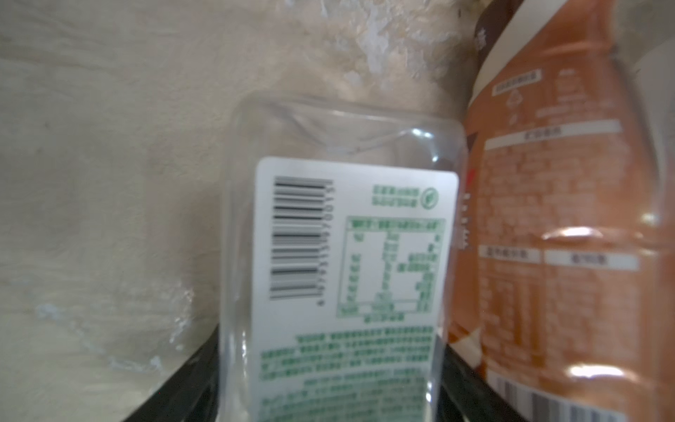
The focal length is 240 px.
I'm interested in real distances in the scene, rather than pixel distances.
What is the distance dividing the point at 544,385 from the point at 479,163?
6.0cm

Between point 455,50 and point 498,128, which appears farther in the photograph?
point 455,50

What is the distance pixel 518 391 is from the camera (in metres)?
0.07

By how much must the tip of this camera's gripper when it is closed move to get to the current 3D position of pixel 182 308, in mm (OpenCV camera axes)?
(-55, -12, -1)

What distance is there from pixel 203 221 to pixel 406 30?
0.11 metres

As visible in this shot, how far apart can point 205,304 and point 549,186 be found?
0.398ft

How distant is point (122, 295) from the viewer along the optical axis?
89 mm

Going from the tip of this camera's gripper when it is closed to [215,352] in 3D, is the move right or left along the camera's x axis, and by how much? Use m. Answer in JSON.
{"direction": "left", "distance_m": 0.036}

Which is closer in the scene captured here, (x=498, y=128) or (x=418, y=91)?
(x=498, y=128)

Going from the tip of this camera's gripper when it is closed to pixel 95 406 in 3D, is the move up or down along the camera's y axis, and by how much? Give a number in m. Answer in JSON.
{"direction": "down", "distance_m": 0.023}

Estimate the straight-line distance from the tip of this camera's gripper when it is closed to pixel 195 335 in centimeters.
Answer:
5.1

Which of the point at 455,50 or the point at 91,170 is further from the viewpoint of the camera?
the point at 455,50

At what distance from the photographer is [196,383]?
0.07 meters

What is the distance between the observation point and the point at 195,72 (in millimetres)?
84

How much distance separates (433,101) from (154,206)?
0.12m

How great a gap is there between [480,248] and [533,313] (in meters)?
0.02

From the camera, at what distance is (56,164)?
79 mm

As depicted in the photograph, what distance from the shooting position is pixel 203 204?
0.295 ft

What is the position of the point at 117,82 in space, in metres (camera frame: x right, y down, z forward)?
(-0.070, -0.039, 0.080)

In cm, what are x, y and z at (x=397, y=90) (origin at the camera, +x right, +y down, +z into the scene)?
(3.1, -4.4, 9.9)

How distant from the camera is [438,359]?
0.234ft

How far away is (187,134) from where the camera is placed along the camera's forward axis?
8.6 cm

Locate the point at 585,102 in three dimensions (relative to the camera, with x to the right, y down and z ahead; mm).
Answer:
(71, -26, 64)

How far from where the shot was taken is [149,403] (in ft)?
0.20

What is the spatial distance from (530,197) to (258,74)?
0.10m
